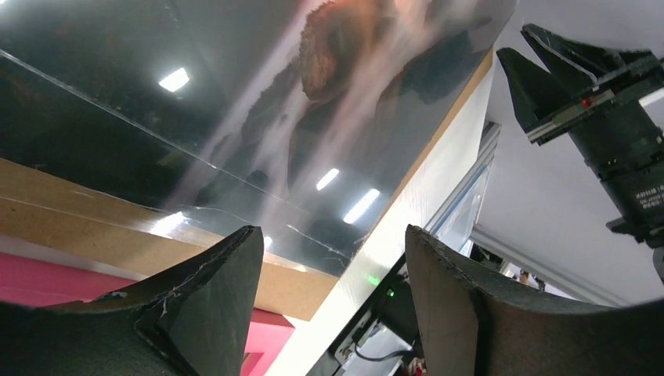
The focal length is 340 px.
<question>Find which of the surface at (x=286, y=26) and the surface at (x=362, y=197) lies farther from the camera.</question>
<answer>It's the surface at (x=362, y=197).</answer>
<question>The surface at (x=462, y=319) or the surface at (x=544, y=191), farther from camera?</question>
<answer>My answer is the surface at (x=544, y=191).</answer>
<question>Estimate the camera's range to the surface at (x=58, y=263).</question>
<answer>The depth is 110 millimeters.</answer>
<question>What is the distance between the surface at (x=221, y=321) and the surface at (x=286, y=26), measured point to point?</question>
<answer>It's about 110 millimeters.</answer>
